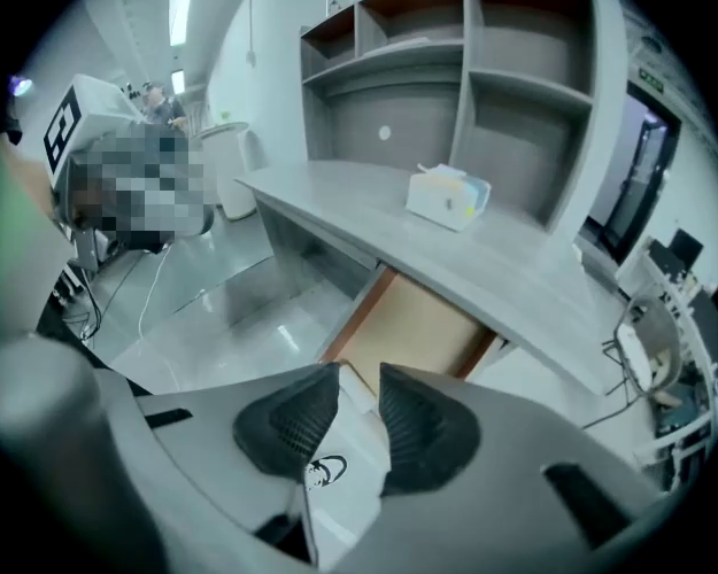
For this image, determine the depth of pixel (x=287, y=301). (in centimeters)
Roughly 94 cm.

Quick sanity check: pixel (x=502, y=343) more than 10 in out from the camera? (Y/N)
N.

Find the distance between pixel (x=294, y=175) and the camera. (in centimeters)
Estimated at 41 cm.

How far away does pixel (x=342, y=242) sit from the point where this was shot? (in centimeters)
Depth: 28 cm.

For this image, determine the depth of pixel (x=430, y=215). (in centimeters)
21 cm, roughly.

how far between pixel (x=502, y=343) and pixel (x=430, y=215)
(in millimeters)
It's about 178 mm.

